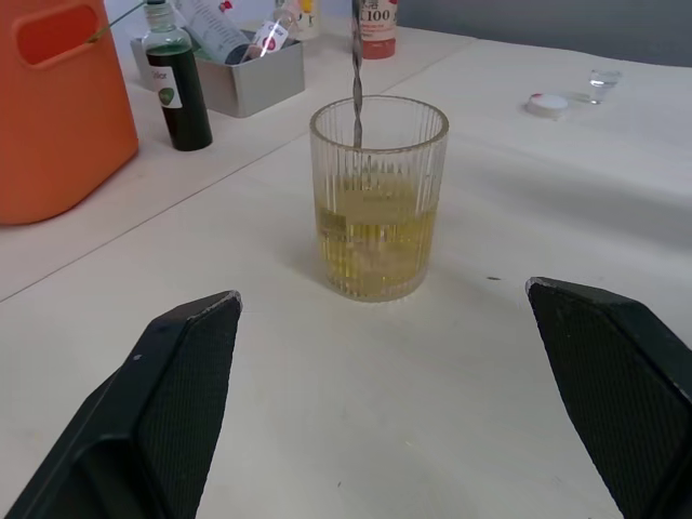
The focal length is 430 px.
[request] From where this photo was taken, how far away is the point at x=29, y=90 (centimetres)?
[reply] 26.6 cm
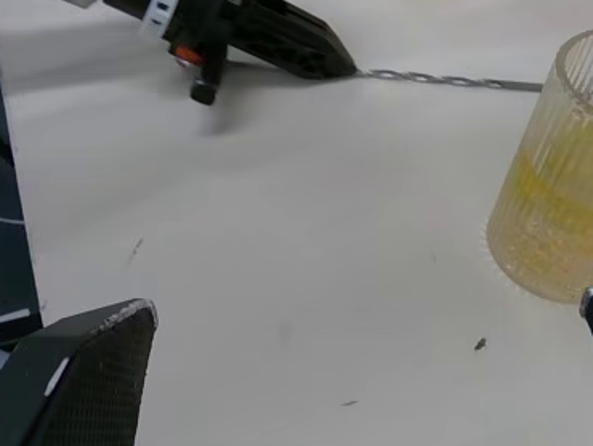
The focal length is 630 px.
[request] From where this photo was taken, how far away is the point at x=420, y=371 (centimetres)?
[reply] 24.6 cm
